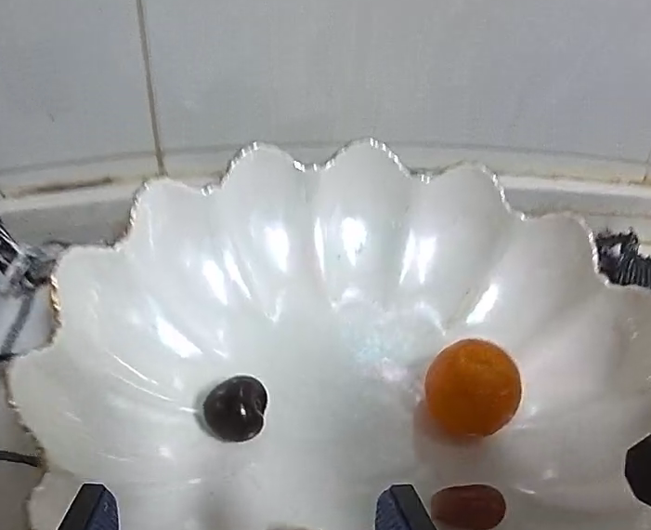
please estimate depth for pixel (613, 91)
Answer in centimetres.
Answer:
approximately 32.8cm
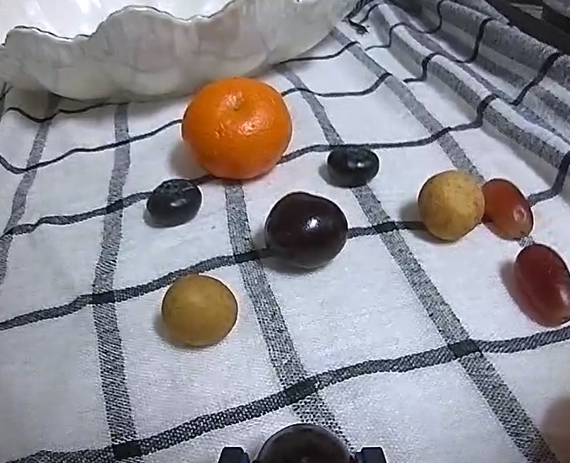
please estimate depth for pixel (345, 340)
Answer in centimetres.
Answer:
approximately 15.7cm
